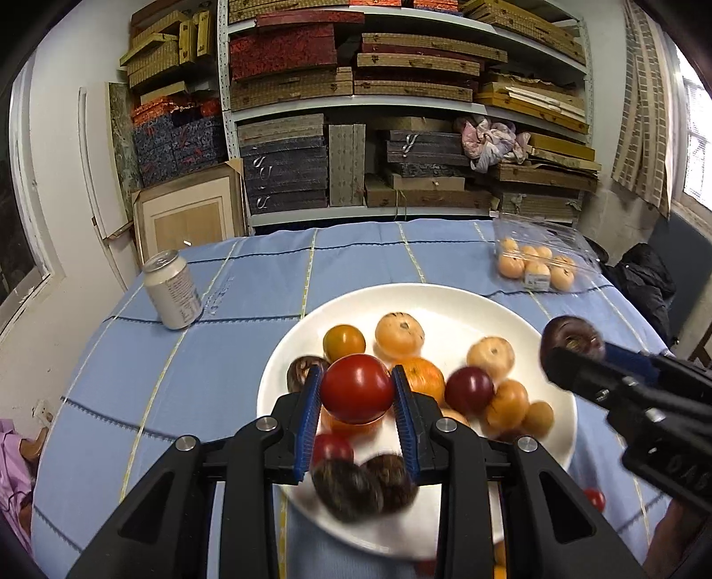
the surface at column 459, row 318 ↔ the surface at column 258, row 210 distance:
118.0 cm
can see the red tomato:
YES
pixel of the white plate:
column 454, row 299
